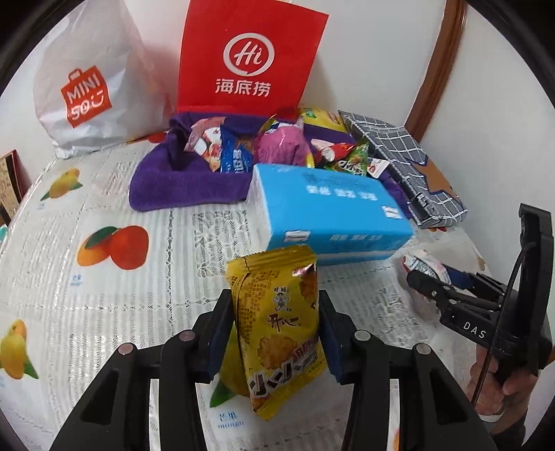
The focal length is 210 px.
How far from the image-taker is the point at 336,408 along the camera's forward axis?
0.12m

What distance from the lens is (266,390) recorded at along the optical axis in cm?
8.1

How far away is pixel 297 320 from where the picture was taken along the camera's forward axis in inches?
3.37

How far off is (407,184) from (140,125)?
46.8 cm

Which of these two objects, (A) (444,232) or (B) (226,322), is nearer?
(B) (226,322)

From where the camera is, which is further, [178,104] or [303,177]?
[178,104]

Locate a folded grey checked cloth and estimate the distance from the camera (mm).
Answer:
(409, 163), 424 mm

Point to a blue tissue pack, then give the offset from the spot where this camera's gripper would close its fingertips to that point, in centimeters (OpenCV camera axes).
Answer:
(330, 212), offset (4.5, -5.8, 3.4)

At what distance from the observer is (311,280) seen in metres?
0.09

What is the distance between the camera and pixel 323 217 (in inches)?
6.29

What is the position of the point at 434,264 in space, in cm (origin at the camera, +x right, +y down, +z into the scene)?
(18.1, 2.7, 18.8)

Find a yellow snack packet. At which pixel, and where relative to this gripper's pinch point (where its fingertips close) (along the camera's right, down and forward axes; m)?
(281, 323), offset (0.003, 0.000, -0.046)

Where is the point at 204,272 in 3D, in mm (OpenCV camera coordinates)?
(-58, 27, 171)

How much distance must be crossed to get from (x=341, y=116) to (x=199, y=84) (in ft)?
1.10

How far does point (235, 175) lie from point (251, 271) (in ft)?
0.45

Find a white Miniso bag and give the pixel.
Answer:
[87, 80]

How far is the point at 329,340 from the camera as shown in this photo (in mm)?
77

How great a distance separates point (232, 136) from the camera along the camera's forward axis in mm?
206

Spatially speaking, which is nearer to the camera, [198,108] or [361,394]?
[361,394]

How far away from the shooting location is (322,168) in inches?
11.89

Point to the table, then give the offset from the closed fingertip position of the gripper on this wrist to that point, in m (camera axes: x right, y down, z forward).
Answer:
(104, 278), offset (-0.146, -0.003, 0.009)

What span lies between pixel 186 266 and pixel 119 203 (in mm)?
123

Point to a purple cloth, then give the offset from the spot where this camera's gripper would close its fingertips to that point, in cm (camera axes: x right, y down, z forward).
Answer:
(180, 187), offset (-9.2, -8.8, 6.4)
